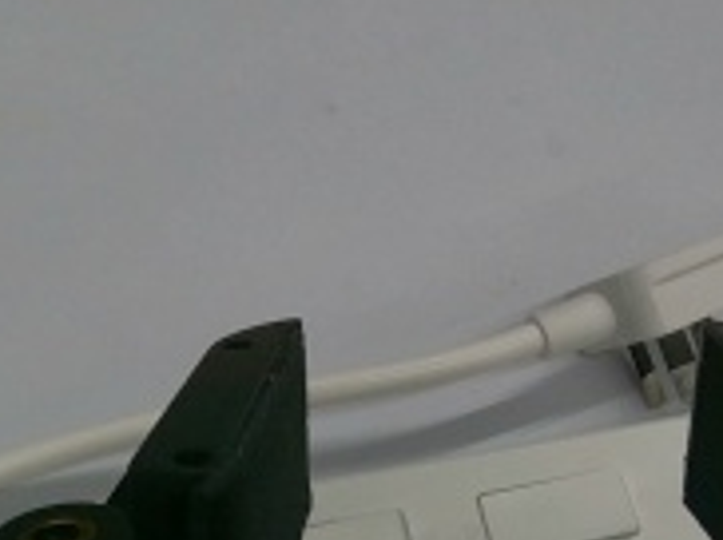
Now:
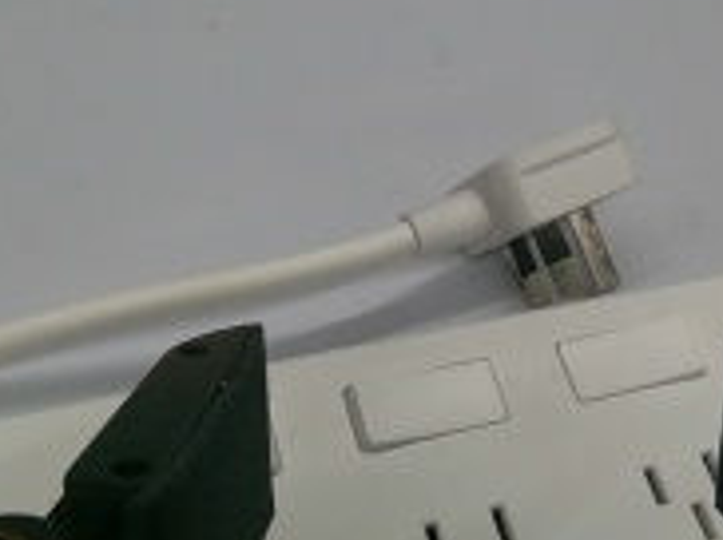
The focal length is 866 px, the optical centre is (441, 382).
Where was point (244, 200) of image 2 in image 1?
[365, 287]
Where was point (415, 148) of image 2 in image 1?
[531, 239]
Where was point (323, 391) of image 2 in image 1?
[458, 497]
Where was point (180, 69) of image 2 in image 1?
[303, 153]
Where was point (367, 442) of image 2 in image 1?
out of view
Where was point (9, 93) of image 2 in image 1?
[141, 173]
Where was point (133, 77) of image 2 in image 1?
[258, 160]
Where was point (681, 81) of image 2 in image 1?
out of view
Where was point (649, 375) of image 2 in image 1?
out of view
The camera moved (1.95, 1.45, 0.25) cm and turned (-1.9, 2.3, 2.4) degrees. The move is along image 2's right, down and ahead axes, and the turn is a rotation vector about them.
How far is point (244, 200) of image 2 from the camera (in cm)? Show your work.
Match in image 1: (365, 287)
Lens distortion: small
Without the rotation = (365, 287) rotated by (1.9, -2.3, -2.4) degrees = (325, 261)
Parallax in x = 325 - 244 = 81 px
Pixels from centre = 325 - 441 = -116 px
Depth = (focal length × move right - pixels from centre × move ahead) / parallax = (866 × 1.95 - (-116) × 0.25) / 81 = (1688.7 - (-29)) / 81 = 1717.7 / 81 = 21.2 cm
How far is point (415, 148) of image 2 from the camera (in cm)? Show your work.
Match in image 1: (531, 239)
Lens distortion: small
Without the rotation = (531, 239) rotated by (1.9, -2.3, -2.4) degrees = (490, 207)
Parallax in x = 490 - 415 = 75 px
Pixels from centre = 490 - 441 = 49 px
Depth = (focal length × move right - pixels from centre × move ahead) / parallax = (866 × 1.95 - 49 × 0.25) / 75 = (1688.7 - 12.25) / 75 = 1676.45 / 75 = 22.4 cm
